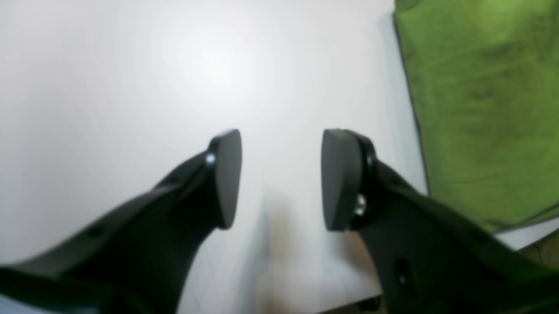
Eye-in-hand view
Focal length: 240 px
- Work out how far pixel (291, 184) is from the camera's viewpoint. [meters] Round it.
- 0.18 meters
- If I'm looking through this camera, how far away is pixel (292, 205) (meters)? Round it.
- 0.17 meters
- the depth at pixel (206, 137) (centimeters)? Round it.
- 18 centimeters
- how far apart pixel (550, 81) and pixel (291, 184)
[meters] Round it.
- 0.20 meters
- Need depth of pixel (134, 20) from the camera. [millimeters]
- 179 millimeters
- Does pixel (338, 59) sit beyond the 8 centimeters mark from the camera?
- yes
